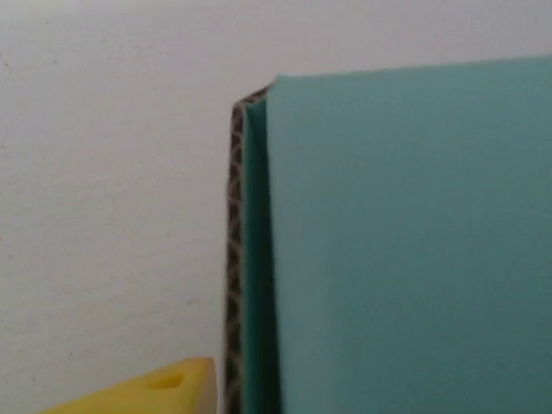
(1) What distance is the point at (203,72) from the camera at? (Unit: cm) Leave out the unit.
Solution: 14.4
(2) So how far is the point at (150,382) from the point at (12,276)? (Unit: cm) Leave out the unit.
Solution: 5.6
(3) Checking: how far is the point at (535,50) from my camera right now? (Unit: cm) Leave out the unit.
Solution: 18.5
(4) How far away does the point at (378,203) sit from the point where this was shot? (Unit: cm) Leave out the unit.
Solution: 7.9
